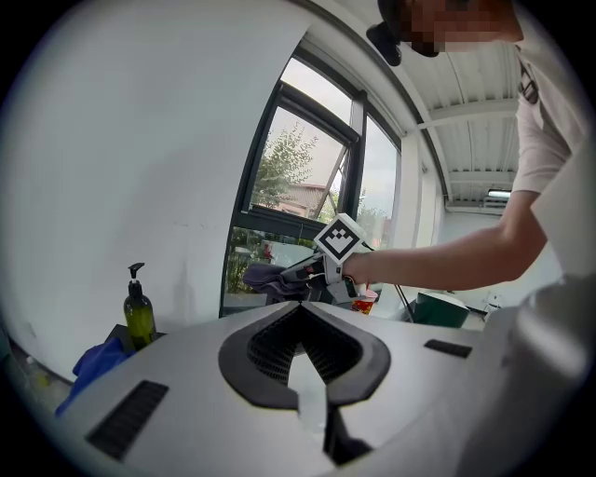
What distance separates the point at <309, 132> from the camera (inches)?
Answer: 33.3
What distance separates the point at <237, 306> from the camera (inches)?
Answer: 32.5
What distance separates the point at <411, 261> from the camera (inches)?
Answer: 7.7
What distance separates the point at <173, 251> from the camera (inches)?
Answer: 11.9
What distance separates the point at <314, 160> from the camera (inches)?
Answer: 35.0
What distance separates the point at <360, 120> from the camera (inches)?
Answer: 38.0
